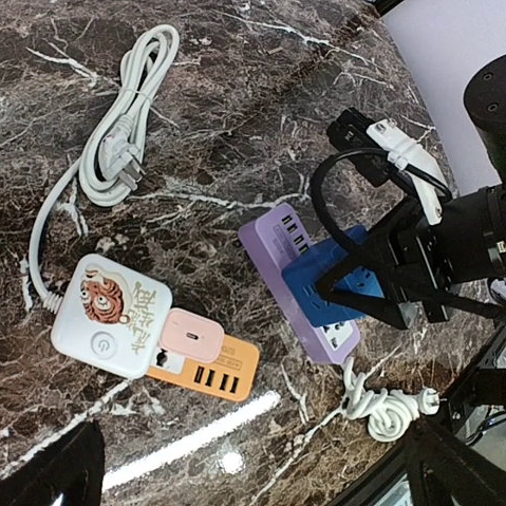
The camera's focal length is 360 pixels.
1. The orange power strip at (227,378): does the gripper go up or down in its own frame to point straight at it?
To aim directly at the orange power strip at (227,378), the end effector must shift, in its own frame, down.
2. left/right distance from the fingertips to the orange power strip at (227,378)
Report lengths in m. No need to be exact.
From here, 0.02 m to the left.
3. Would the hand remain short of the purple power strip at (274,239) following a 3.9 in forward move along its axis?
yes
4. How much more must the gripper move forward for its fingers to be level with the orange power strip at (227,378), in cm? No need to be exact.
Close to 14 cm.
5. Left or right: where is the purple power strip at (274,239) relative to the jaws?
Right!
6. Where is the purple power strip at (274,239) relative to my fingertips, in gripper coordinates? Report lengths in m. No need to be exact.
You'd move 0.02 m to the right, 0.03 m down and 0.23 m forward.
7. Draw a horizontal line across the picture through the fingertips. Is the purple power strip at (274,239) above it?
Yes.
